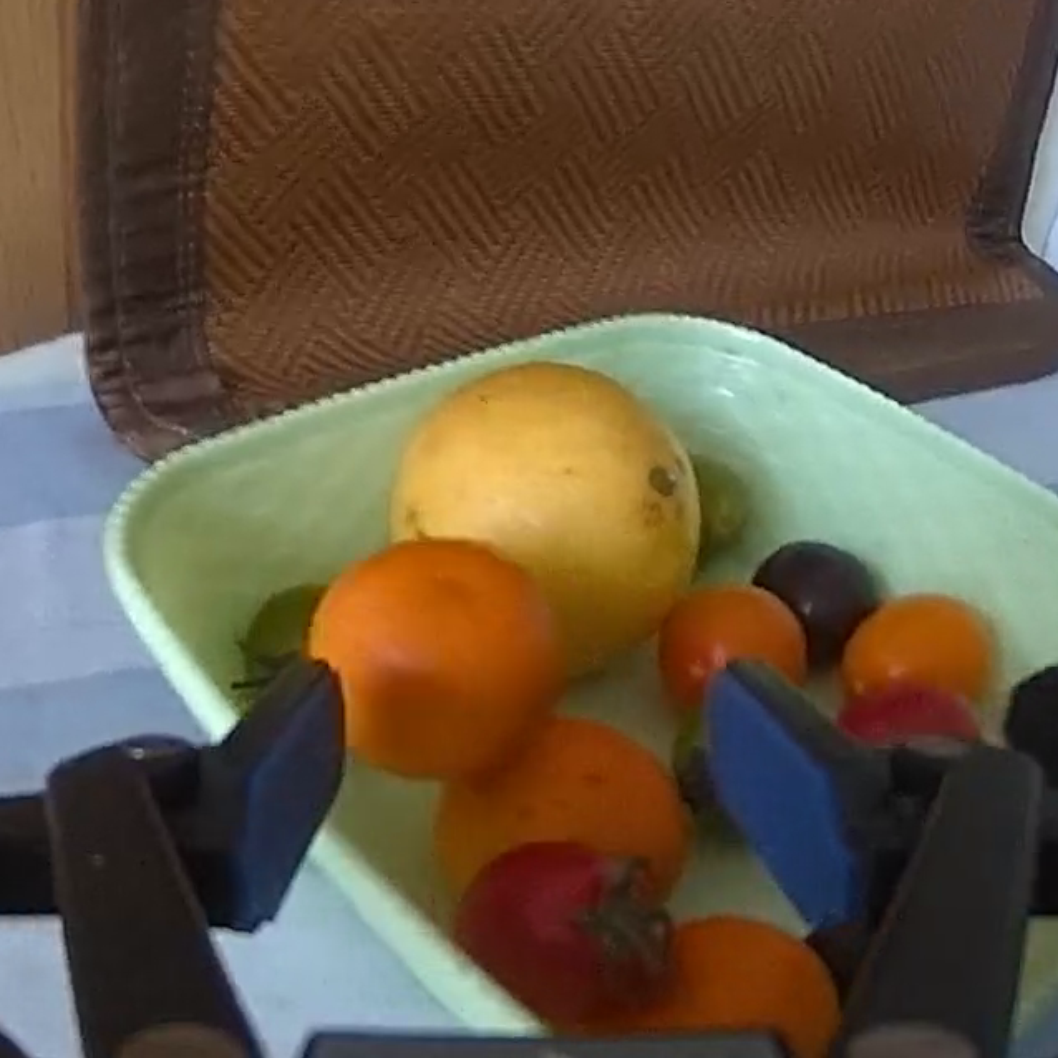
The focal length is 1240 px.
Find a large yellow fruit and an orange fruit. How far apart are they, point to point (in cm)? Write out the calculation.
Large yellow fruit: at (546, 461), depth ≈ 22.9 cm
Orange fruit: at (435, 634), depth ≈ 16.7 cm
Offset across the image ≈ 2.6 cm
Depth offset = 22.9 - 16.7 = 6.2 cm
Straight-line distance = sqrt(offset across the image^2 + depth offset^2) = sqrt(2.6^2 + 6.2^2) = 6.7 cm
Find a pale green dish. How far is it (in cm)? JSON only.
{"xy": [242, 514], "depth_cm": 23.5}
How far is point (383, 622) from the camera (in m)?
0.168
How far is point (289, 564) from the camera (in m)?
0.245
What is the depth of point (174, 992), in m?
0.065
